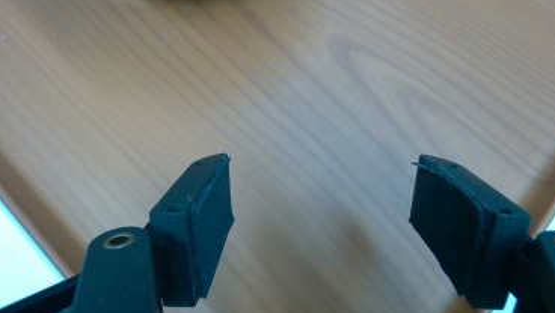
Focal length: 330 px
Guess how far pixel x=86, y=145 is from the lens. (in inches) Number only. 5.5
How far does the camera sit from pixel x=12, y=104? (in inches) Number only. 5.7
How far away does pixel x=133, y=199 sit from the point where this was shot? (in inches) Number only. 5.2
